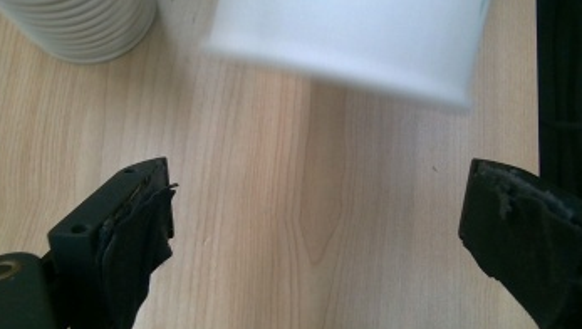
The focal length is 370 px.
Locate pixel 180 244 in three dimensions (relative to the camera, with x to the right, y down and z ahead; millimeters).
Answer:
(-57, 41, 184)

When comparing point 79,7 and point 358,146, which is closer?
point 79,7

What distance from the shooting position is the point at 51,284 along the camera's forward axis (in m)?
0.065

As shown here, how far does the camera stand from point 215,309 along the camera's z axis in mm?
180

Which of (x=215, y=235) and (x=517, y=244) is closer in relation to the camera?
(x=517, y=244)

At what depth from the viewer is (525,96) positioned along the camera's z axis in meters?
0.221

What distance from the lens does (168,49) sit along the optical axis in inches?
7.98

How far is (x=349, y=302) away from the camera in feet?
0.615

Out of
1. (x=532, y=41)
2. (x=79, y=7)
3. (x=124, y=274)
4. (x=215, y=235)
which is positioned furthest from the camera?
(x=532, y=41)

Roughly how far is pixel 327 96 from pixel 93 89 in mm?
129

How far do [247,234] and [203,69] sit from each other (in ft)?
0.308

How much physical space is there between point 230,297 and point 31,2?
0.157 m

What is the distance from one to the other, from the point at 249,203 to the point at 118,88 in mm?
95

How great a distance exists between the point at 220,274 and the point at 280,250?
1.30 inches

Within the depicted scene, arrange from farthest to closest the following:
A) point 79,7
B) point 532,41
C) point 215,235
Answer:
1. point 532,41
2. point 215,235
3. point 79,7

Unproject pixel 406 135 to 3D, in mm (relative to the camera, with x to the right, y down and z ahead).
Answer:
(65, -16, 208)

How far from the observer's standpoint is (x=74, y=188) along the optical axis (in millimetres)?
184

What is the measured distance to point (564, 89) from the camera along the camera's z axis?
0.231m

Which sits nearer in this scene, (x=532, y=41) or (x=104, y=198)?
(x=104, y=198)

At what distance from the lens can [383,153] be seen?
0.204 meters

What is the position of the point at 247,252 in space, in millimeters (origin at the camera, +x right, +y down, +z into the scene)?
(-23, 46, 187)

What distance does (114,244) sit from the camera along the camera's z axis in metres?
0.069

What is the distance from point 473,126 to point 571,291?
0.163 metres
